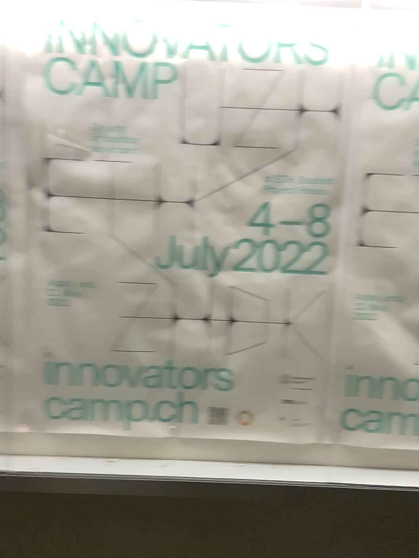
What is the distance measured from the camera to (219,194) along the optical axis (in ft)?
5.91

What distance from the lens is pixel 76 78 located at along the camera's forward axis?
1.77 m

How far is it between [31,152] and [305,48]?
2.65ft

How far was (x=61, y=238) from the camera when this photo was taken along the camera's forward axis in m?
1.83

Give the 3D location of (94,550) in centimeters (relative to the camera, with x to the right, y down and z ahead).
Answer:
(-36, 86, 199)

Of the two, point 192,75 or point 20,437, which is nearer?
point 192,75

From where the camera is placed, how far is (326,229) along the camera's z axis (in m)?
1.81

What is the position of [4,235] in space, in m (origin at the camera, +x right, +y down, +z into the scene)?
(-0.58, -0.12, 1.83)

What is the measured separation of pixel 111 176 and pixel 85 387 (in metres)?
0.62

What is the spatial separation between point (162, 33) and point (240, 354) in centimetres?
92

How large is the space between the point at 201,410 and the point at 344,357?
45cm

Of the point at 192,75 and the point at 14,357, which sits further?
the point at 14,357

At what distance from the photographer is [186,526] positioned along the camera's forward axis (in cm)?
197

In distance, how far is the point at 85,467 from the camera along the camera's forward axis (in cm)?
185

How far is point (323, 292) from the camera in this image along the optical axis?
72.0 inches

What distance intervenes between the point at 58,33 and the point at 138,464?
4.07 feet

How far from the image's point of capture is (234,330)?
1852 millimetres

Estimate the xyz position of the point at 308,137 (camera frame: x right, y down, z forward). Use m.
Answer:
(0.28, -0.39, 1.78)

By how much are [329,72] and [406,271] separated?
0.60 m

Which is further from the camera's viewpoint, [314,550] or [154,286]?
[314,550]

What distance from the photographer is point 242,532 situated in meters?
1.97
